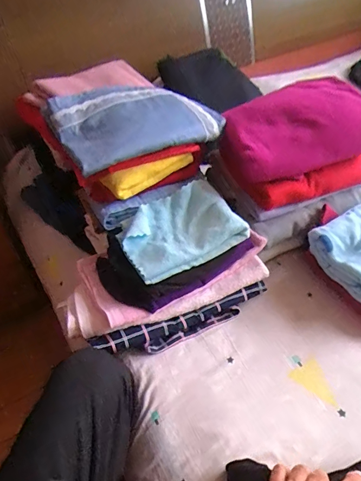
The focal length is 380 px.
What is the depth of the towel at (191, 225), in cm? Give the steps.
Edges: (126, 257), (229, 207)
Actual size: about 20.1 cm
Size in pixels = sqrt((229 - 126)^2 + (257 - 207)^2) = 114 px
Depth = focal length * actual size / size in pixels = 380 * 20.1 / 114 = 67.0 cm
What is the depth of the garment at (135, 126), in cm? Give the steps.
Edges: (69, 156), (219, 113)
Actual size: about 29.6 cm
Size in pixels = sqrt((219 - 69)^2 + (156 - 113)^2) = 156 px
Depth = focal length * actual size / size in pixels = 380 * 29.6 / 156 = 72.1 cm
